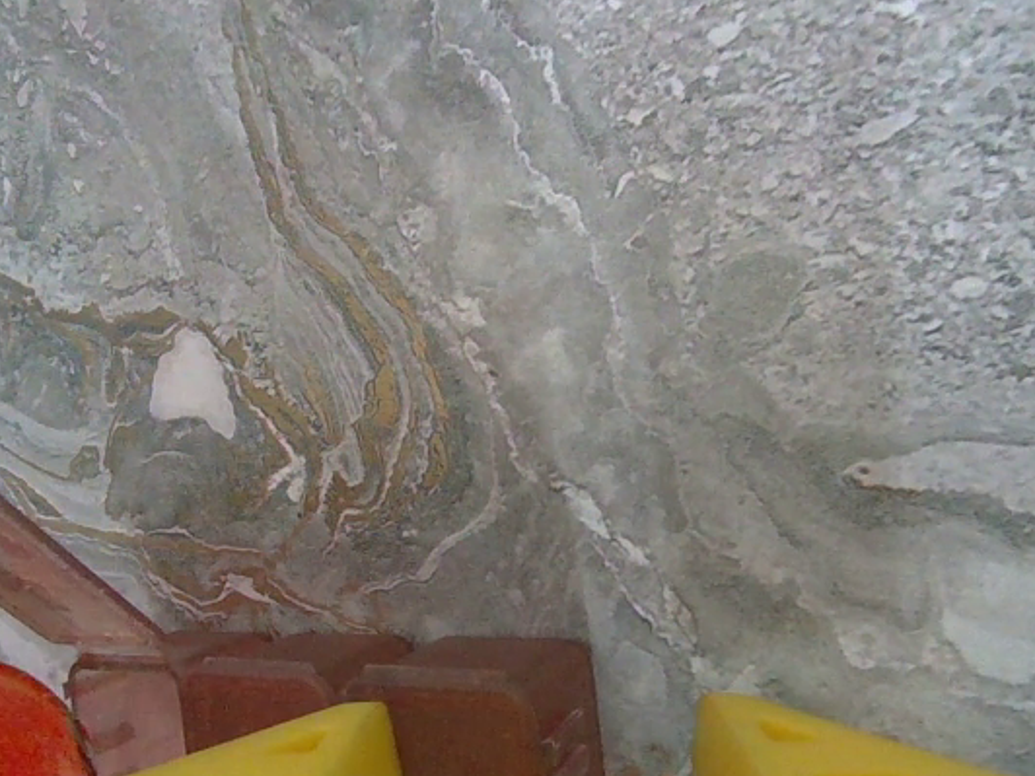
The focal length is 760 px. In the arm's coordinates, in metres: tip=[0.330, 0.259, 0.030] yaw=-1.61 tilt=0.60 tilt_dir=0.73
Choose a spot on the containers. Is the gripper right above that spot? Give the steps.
Containers: pixel (477, 728)
Spot straight below the gripper: (544, 735)
Gap right in the picture ≈ -0.006 m
Gap up in the picture ≈ 0.003 m
Picture right, in the arm's axes = (cos(yaw), sin(yaw)) = (cos(-1.61), sin(-1.61)) = (-0.039, -0.999)
Picture up, in the arm's axes = (-sin(yaw), cos(yaw)) = (0.999, -0.039)
Move = gap right × picture right + gap up × picture up = -0.006 × (-0.039, -0.999) + 0.003 × (0.999, -0.039) = (0.003, 0.006) m
Goal = tip + move = (0.330, 0.259) + (0.003, 0.006) = (0.333, 0.265) m
Length of the move = √(0.003² + 0.006²) = 0.007 m
Lined up (within 0.02 m)? 0.007 < 0.02, so yes
